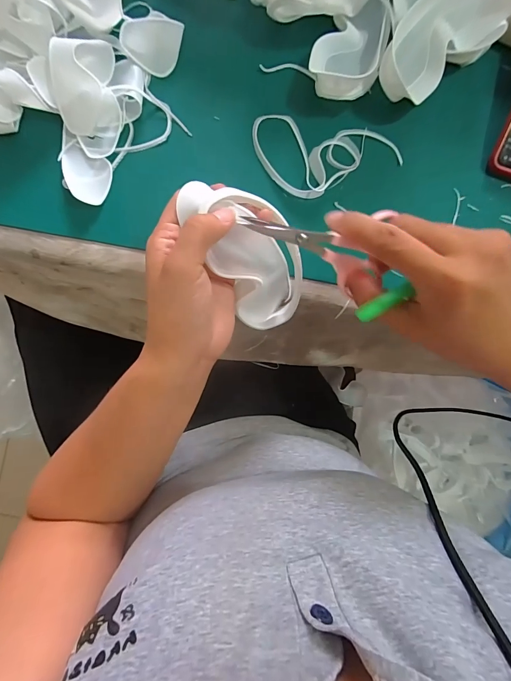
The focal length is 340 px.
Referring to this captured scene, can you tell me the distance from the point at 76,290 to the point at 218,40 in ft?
0.98

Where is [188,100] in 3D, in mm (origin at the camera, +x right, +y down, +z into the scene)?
(-64, -230, 310)

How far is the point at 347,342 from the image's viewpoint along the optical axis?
1.418ft

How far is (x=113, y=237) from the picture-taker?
31.2cm

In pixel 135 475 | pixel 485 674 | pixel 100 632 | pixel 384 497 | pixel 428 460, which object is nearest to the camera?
pixel 485 674

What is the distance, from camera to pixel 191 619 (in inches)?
7.43

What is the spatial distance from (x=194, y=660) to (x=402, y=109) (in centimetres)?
42.5

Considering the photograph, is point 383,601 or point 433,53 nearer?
point 383,601

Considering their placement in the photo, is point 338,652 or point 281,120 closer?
point 338,652

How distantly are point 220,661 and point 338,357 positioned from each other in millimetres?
319

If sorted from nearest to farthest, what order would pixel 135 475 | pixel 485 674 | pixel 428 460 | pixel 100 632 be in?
pixel 485 674, pixel 100 632, pixel 135 475, pixel 428 460

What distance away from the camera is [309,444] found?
0.35 metres

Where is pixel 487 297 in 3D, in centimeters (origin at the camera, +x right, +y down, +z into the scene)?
(12.5, -2.4, 18.3)

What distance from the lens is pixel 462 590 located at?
203 millimetres

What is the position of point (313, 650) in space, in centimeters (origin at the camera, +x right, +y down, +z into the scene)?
(2.8, 15.0, 17.6)

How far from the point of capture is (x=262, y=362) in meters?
0.40

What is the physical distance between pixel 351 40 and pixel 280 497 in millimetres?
400

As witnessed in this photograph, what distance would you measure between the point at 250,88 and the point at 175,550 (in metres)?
0.38

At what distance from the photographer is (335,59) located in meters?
0.30

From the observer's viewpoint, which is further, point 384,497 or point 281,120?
point 281,120

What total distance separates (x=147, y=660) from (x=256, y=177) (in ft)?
1.12

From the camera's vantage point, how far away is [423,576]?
209 mm

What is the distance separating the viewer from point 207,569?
0.678 ft
